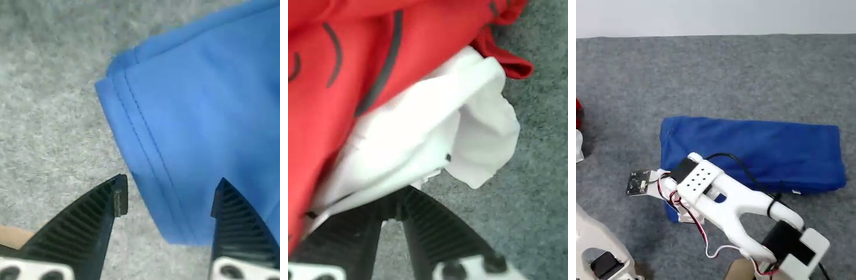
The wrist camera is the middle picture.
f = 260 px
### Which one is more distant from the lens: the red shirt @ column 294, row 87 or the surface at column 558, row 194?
The surface at column 558, row 194.

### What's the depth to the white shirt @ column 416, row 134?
84 millimeters.

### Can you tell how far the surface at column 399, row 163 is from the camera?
86 millimeters.

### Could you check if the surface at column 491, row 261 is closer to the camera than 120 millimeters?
Yes.

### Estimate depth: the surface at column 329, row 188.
86 millimeters.

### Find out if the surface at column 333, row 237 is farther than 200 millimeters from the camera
No.

